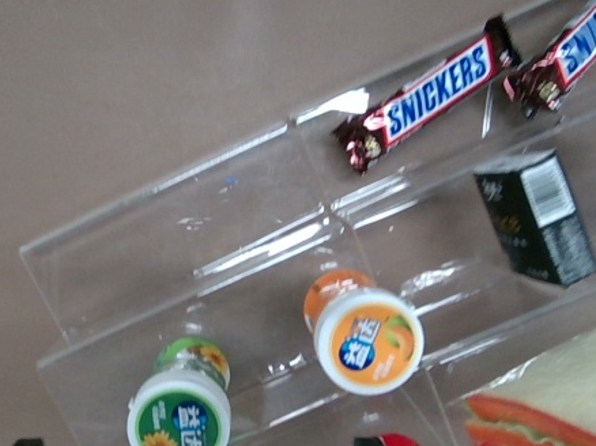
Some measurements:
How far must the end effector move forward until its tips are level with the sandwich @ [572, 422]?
72 mm.
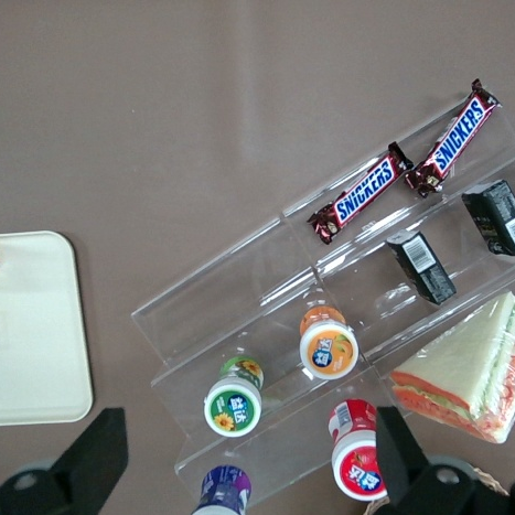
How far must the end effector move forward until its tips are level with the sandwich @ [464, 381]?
171 mm.
